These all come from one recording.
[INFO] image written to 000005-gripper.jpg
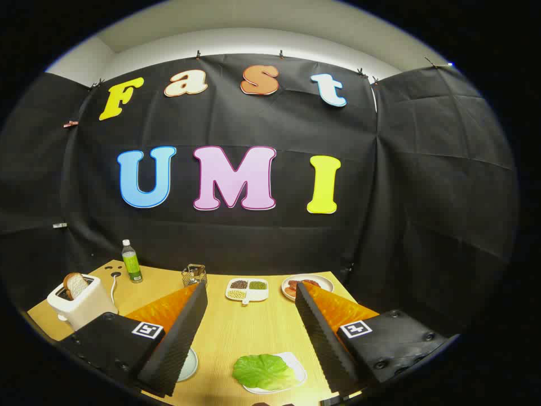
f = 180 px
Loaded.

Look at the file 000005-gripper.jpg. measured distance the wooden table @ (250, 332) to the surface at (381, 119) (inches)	51.9
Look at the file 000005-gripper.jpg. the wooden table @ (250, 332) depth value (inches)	14.7
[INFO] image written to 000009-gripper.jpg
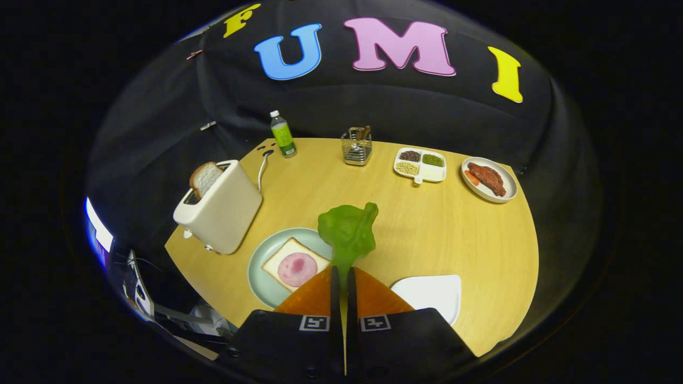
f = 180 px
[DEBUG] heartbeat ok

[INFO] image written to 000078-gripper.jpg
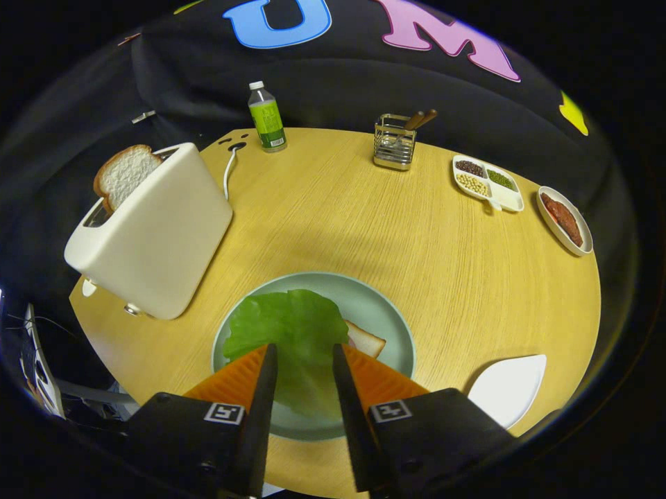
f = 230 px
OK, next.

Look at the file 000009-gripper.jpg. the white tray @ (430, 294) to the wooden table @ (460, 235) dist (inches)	6.3
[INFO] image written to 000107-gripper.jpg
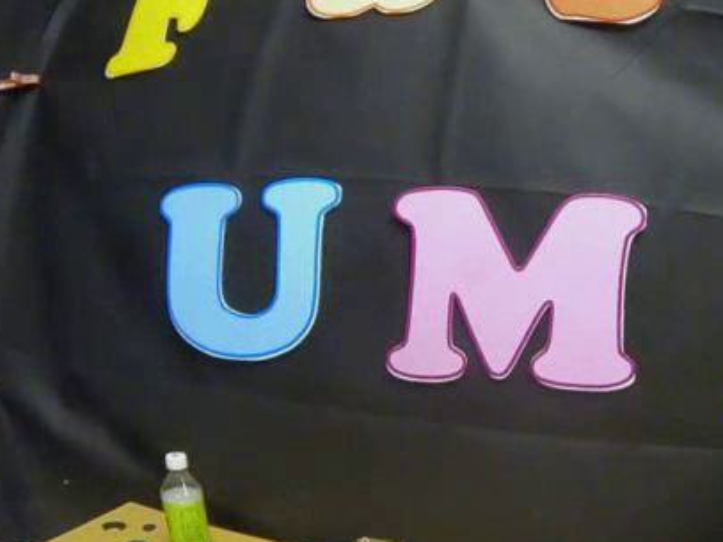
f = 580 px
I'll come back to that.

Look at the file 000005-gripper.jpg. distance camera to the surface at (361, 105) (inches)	33.7
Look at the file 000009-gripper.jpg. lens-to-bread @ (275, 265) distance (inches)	11.8
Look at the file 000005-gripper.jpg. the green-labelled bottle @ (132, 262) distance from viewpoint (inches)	21.3
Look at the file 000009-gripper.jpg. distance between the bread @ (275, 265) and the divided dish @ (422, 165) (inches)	18.7
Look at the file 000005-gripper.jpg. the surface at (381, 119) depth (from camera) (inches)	33.9
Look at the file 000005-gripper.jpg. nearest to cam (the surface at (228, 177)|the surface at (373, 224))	surface at (228, 177)
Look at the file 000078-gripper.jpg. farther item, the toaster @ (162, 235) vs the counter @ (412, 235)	counter
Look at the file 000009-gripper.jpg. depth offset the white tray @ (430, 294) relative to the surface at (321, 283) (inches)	4.3
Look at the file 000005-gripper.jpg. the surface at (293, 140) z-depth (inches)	31.3
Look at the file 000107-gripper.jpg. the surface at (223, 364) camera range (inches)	37.0
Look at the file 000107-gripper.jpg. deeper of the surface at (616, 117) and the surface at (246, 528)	surface at (246, 528)
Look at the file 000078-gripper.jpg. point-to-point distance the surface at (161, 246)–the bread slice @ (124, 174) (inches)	4.2
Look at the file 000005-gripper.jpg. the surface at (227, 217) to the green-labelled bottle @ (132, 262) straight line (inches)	18.4
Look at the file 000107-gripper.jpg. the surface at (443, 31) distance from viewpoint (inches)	33.8
